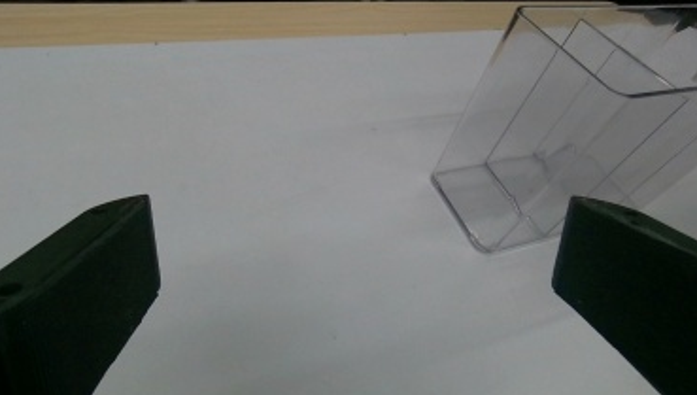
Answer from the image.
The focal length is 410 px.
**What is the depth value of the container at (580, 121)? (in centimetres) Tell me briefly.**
From the viewpoint of this photo, the container at (580, 121) is 15.3 centimeters away.

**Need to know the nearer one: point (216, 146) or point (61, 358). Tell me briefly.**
Of point (216, 146) and point (61, 358), the one in front from the camera's view is point (61, 358).

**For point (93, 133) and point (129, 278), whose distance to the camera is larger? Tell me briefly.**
Given point (93, 133) and point (129, 278), the farther one from the lens is point (93, 133).

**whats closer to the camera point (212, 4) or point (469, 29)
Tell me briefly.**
Between point (212, 4) and point (469, 29), the lens is nearest to point (212, 4).

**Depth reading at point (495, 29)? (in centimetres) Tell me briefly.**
The z-distance from the camera to point (495, 29) is 39.7 centimeters.

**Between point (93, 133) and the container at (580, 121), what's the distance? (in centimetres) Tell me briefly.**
The segment joining point (93, 133) and the container at (580, 121) has a length of 23.1 centimeters.

